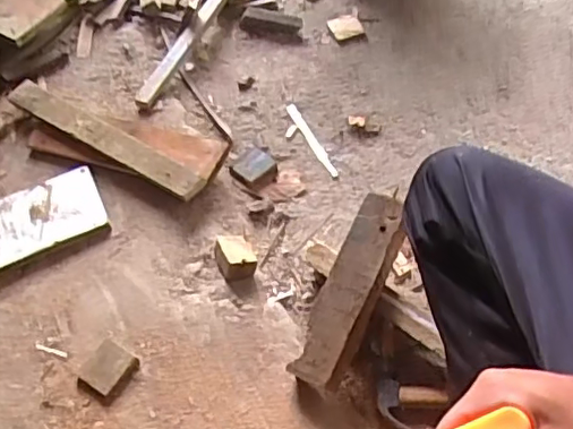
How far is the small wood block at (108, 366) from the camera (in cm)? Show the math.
Edge pixels: (126, 348), (89, 392)
Actual size ≈ 7.0 cm
Size in pixels = √((126 − 89)² + (392 − 348)²) = 57 px
Focal length ≈ 650 px
Depth = focal length × actual size ÷ size in pixels = 650 × 7.0 ÷ 57 = 79.8 cm
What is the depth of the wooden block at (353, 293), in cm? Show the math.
Edge pixels: (392, 196), (312, 389)
Actual size ≈ 25.6 cm
Size in pixels = √((392 − 312)² + (389 − 196)²) = 209 px
Depth = focal length × actual size ÷ size in pixels = 650 × 25.6 ÷ 209 = 79.6 cm
